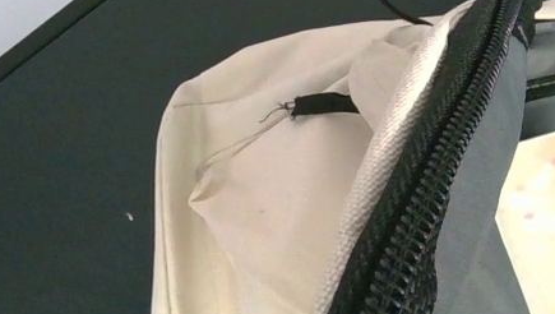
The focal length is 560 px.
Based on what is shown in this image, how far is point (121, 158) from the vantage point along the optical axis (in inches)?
17.20

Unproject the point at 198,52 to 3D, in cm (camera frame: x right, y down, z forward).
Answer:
(-6.2, -8.3, 44.1)

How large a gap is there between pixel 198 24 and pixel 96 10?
0.101 metres

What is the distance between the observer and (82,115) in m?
0.458

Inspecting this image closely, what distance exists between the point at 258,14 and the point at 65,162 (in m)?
0.193

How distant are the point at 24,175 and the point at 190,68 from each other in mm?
161

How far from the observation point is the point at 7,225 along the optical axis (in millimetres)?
452

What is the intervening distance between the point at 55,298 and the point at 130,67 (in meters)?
0.186

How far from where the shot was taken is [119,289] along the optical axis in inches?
16.10

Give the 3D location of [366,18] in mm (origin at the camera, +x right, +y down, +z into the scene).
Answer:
(67, -103, 406)

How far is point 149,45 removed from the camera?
45.6 centimetres

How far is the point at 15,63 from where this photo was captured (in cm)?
49.4

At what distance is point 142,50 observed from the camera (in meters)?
0.457

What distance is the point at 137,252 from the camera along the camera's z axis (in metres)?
0.412

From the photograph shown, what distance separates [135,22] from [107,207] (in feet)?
0.511

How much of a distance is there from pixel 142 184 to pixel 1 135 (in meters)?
0.144

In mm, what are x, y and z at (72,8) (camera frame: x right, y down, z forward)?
(-180, -131, 491)

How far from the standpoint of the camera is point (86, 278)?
419mm
